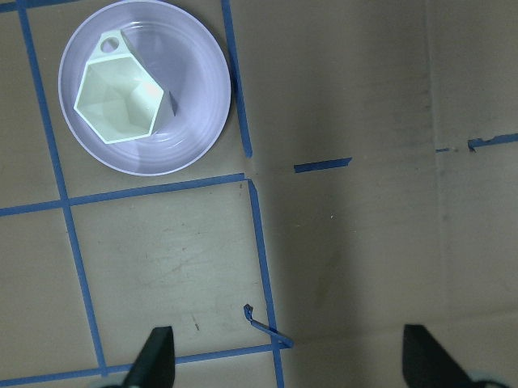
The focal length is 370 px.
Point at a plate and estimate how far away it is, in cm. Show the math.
Pixel: (194, 97)
Endpoints: (58, 88), (231, 88)
Apparent size = 231 - 58 = 173 px
Physical size ≈ 20.1 cm
Depth = focal length × physical size / apparent size = 370 × 20.1 / 173 = 43.0 cm
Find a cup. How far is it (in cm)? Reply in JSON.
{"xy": [118, 100], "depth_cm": 43.9}
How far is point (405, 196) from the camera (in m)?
0.487
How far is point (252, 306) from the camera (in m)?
0.508
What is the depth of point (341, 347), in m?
0.520
